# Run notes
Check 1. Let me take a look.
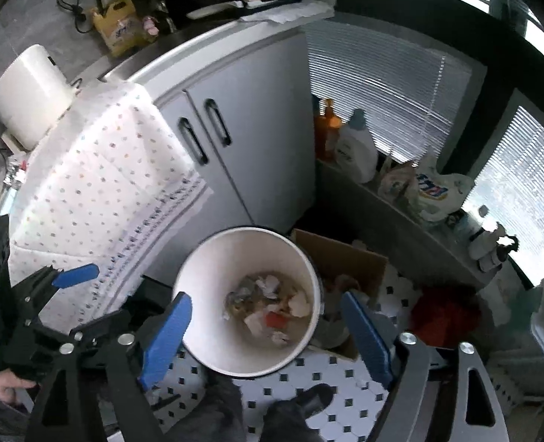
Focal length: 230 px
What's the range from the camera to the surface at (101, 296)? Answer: 38.9 cm.
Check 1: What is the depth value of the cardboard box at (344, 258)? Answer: 67.0 cm.
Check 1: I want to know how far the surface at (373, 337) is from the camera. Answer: 7.4 cm.
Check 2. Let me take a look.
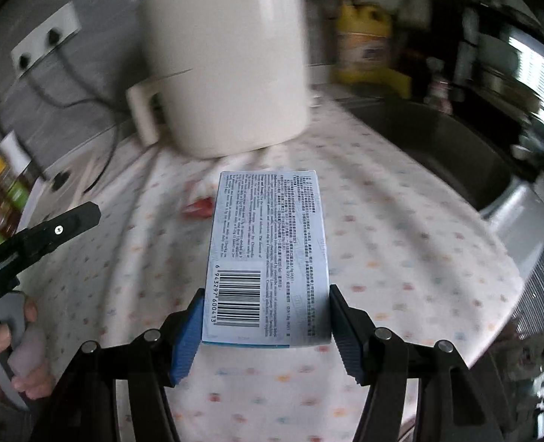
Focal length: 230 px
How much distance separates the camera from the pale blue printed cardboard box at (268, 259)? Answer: 11.5 cm.
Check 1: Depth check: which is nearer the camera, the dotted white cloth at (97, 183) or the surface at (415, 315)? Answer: The dotted white cloth at (97, 183).
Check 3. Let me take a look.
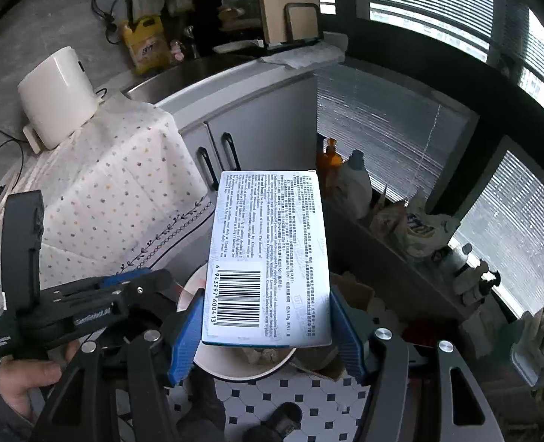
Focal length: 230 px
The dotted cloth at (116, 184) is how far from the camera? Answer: 31.7 cm.
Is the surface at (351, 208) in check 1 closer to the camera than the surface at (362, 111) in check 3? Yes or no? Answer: No.
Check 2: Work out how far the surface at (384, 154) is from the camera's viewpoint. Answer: 27.1 cm.
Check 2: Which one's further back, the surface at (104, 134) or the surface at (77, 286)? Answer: The surface at (104, 134).
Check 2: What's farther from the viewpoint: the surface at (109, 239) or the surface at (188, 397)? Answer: The surface at (109, 239).
